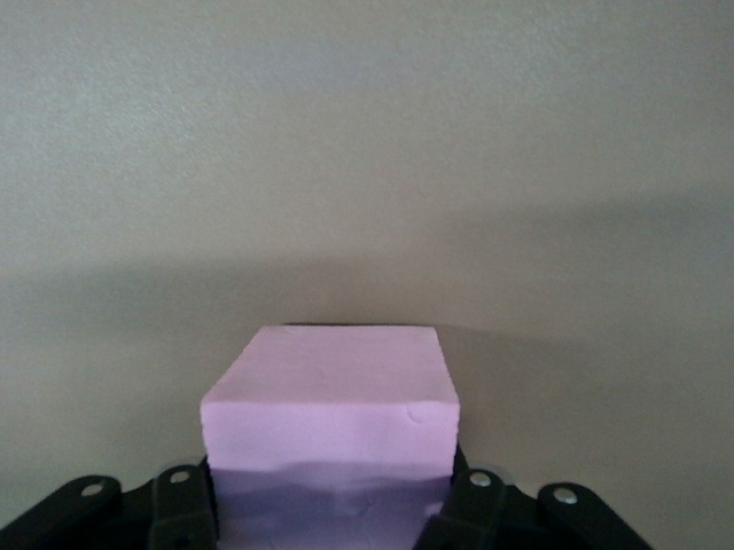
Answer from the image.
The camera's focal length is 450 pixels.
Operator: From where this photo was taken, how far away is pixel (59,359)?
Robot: 180 mm
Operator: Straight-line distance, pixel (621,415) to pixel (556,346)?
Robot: 39 mm
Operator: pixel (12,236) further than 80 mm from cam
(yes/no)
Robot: Yes
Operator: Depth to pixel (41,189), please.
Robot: 163 mm
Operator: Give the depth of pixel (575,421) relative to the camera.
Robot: 172 mm
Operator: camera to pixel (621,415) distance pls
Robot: 171 mm
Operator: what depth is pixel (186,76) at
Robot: 150 mm
